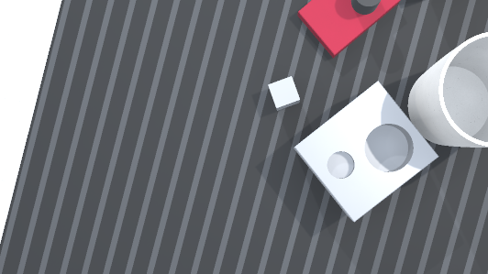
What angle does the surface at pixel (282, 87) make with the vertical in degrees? 90°
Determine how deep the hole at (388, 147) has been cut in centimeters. 1.3 cm
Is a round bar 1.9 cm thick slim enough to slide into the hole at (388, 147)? Yep
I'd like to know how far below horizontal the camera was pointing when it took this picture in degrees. 84°
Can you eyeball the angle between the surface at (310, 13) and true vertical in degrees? 90°
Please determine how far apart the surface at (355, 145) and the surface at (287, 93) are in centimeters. 6.3 cm
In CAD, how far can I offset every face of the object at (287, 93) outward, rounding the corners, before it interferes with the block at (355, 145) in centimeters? 2.4 cm
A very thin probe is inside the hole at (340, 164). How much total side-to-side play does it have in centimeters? 1.8 cm
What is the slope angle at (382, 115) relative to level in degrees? 0°
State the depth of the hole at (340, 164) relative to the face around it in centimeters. 0.5 cm
